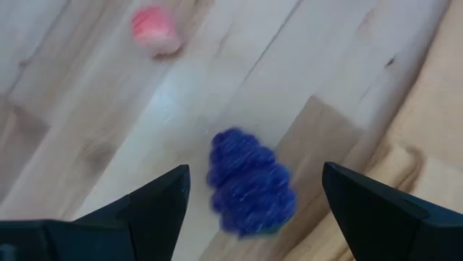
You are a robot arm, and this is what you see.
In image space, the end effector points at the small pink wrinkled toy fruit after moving up.
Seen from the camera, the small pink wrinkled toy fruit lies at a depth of 12.7 centimetres.
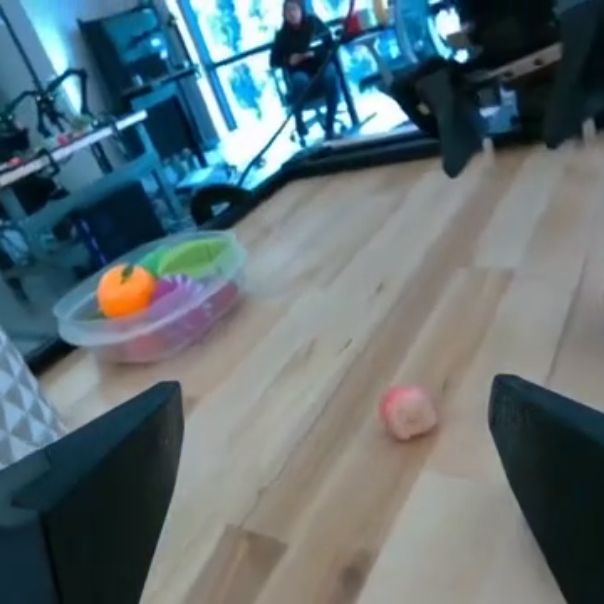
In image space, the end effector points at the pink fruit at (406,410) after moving down.
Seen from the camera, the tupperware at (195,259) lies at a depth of 51.8 centimetres.
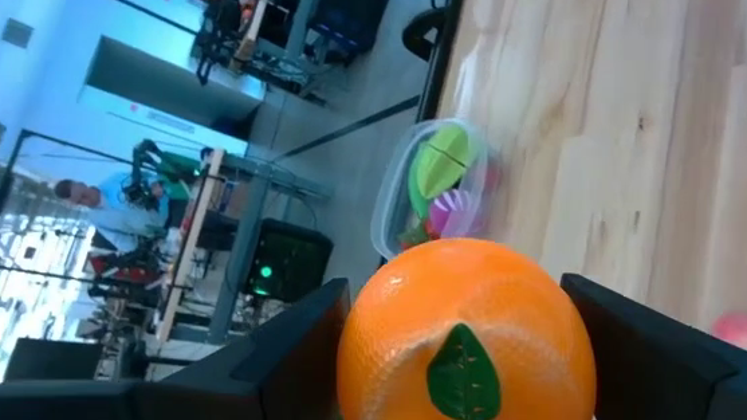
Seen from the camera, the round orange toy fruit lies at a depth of 7.2 centimetres.
